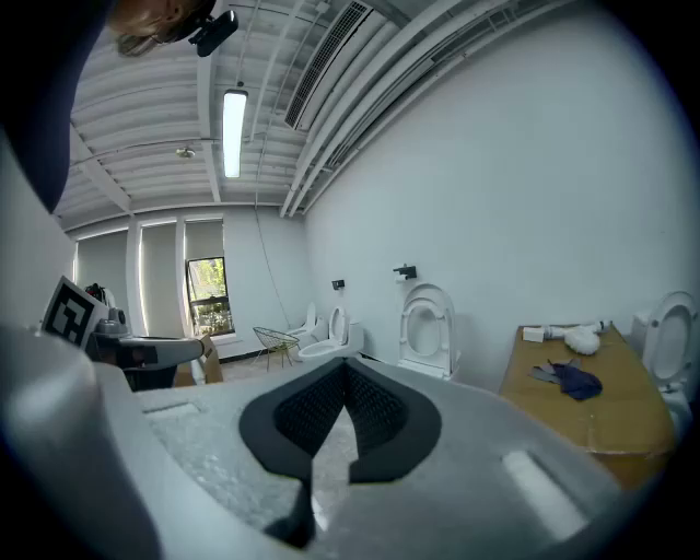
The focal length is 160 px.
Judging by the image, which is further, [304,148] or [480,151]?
[304,148]

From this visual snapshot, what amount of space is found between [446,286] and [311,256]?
246.9 cm

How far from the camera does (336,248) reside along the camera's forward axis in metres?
2.304

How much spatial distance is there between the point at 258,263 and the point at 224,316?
1.121 metres

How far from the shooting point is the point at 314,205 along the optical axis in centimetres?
274.1

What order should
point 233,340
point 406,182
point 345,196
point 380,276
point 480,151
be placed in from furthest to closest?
point 233,340, point 345,196, point 380,276, point 406,182, point 480,151

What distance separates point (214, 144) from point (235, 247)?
5.421ft

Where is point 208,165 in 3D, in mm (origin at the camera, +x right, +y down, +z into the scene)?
(-1669, -1334, 1408)

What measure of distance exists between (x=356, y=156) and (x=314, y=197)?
1053mm

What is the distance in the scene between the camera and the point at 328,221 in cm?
240.1

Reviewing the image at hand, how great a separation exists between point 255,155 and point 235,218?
1.260m

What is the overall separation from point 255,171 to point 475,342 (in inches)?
125.48

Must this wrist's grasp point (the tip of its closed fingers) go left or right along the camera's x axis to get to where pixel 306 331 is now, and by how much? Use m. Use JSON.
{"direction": "left", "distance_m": 0.592}

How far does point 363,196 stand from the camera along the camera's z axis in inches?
67.70

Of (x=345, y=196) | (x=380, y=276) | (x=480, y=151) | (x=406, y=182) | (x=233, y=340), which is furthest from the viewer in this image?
(x=233, y=340)

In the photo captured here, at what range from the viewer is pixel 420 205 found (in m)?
1.198

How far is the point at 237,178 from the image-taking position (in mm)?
2040

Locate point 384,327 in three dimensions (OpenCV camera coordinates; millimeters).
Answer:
(386, 535, 1699)

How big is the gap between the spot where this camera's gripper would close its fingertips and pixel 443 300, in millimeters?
1040

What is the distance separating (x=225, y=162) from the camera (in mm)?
1378

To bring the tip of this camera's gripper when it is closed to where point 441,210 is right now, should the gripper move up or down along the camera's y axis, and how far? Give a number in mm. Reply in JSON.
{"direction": "up", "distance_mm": 537}

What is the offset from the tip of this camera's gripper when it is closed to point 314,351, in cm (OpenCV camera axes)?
(-35.4, 74.9, 157.6)

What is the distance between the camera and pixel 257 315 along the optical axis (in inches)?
102.82

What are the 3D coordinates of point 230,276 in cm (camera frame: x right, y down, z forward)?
(-197.0, -1.6, 244.8)

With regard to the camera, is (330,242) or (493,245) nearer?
(493,245)

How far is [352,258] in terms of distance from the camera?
2.024 m

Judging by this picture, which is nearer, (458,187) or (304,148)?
(458,187)
